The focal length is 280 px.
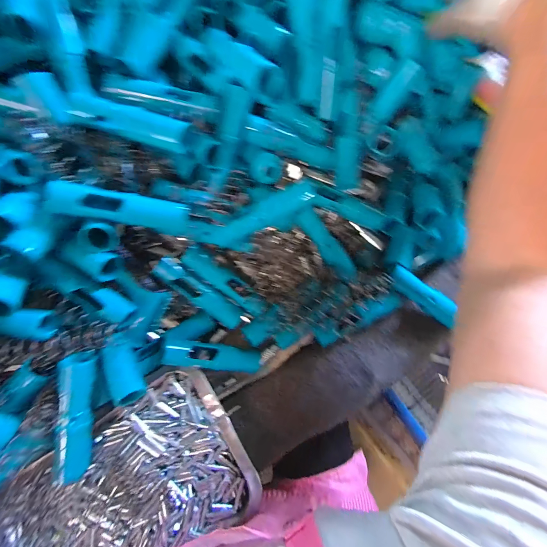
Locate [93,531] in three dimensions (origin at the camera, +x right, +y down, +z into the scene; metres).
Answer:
(-0.182, 0.261, 0.280)

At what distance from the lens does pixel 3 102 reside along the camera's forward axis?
29.1cm

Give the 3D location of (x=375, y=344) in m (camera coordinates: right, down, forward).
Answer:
(0.135, 0.094, 0.368)

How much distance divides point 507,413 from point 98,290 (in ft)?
1.17

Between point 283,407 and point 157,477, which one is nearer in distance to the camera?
point 157,477

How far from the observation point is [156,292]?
32.1 centimetres

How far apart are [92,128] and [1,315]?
0.21 m

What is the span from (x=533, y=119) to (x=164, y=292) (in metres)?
0.38

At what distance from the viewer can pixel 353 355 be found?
1.178 feet

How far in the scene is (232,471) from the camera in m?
0.30

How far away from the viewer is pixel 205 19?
32.1 cm

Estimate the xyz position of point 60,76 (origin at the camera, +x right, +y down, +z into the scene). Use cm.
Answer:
(-22.5, -20.8, 29.2)

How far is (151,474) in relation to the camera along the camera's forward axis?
0.935ft

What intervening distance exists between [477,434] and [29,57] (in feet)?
1.67

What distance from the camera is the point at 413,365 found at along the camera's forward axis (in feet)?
1.17

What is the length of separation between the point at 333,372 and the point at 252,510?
16.6 cm

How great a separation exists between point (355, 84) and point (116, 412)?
1.580 feet

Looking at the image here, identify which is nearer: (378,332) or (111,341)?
(111,341)

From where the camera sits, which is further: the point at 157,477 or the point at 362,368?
the point at 362,368

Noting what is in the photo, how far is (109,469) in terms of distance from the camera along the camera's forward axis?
0.29 m

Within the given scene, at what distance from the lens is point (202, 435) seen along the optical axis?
29.8cm
